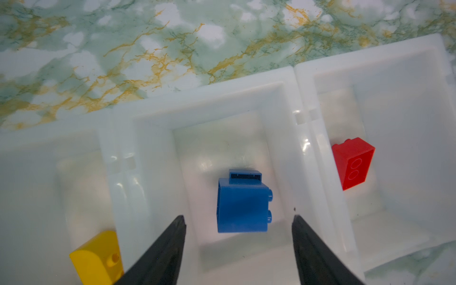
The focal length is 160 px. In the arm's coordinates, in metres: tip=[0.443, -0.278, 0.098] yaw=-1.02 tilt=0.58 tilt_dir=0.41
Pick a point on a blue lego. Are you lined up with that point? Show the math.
Blue lego: pixel (244, 197)
Going straight down, the gripper lands at: (232, 208)
Error right in the image: about 0.010 m
Error up in the image: about 0.008 m
Image right, in the arm's axes = (cos(yaw), sin(yaw)) = (cos(-1.02), sin(-1.02)) = (0.523, -0.852)
Image up, in the arm's axes = (-sin(yaw), cos(yaw)) = (0.852, 0.523)
Move = error right * image right + error up * image up = 0.010 * (0.523, -0.852) + 0.008 * (0.852, 0.523) = (0.012, -0.004) m
Target = tip + move = (0.443, -0.278) + (0.012, -0.004) = (0.455, -0.282) m
Distance to move = sqrt(0.012^2 + (-0.004)^2) = 0.013 m
Lined up (within 0.02 m)? 0.013 < 0.02, so yes
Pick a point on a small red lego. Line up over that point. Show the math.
Small red lego: pixel (353, 153)
Going straight down, the gripper lands at: (232, 208)
Error right in the image: about 0.120 m
Error up in the image: about 0.037 m
Image right, in the arm's axes = (cos(yaw), sin(yaw)) = (cos(-1.02), sin(-1.02)) = (0.523, -0.852)
Image up, in the arm's axes = (-sin(yaw), cos(yaw)) = (0.852, 0.523)
Move = error right * image right + error up * image up = 0.120 * (0.523, -0.852) + 0.037 * (0.852, 0.523) = (0.094, -0.083) m
Target = tip + move = (0.443, -0.278) + (0.094, -0.083) = (0.537, -0.361) m
Distance to move = sqrt(0.094^2 + (-0.083)^2) = 0.125 m
Lined up before the move (within 0.02 m)? 0.125 >= 0.02, so no
